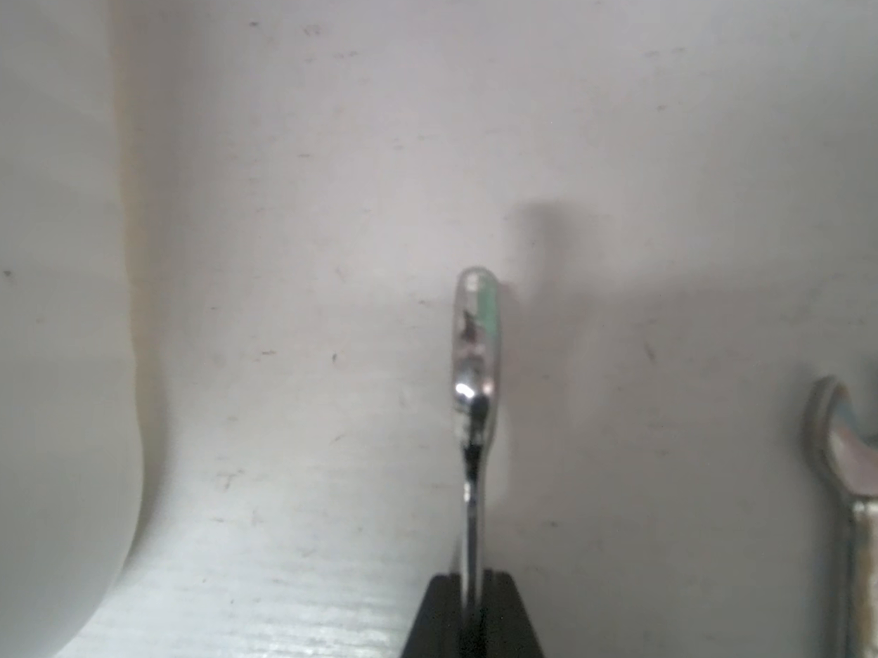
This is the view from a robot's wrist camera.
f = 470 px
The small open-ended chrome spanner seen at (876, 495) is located 7.8 cm from the end effector's fingertips.
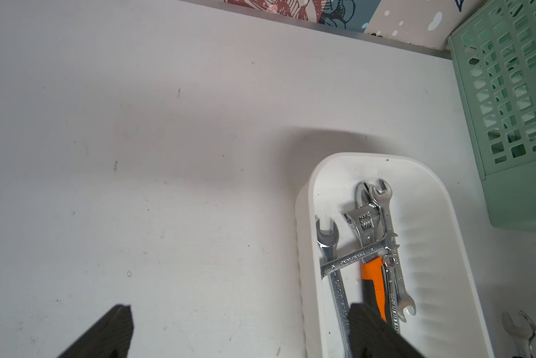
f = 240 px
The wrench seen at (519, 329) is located 42.5 cm from the end effector's fingertips.
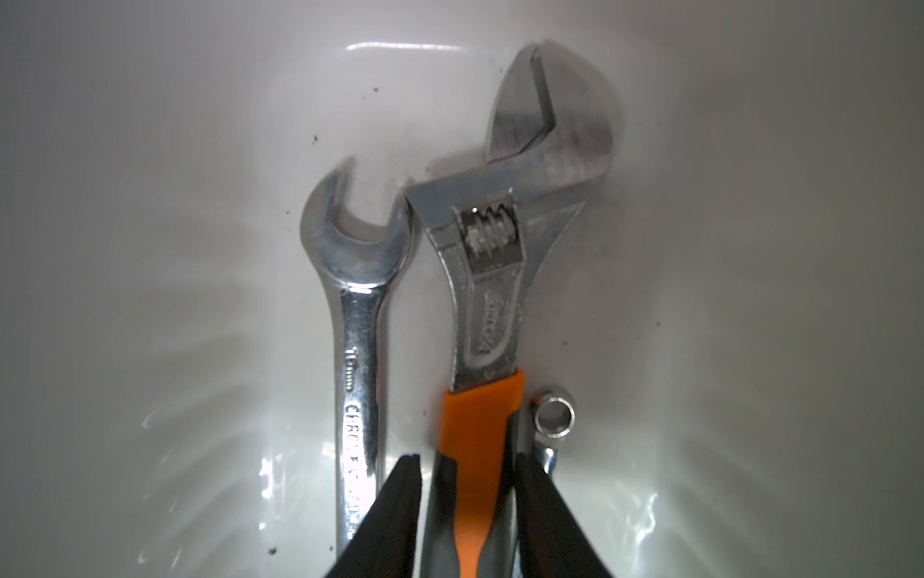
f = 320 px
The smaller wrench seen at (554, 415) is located 3.5 cm from the end effector's fingertips.
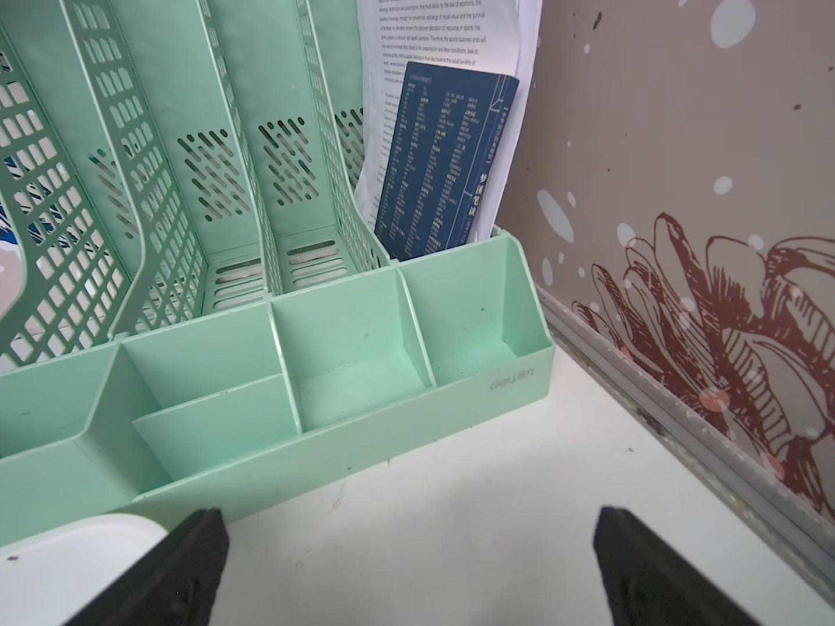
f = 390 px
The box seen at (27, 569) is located 23.4 cm from the end effector's fingertips.
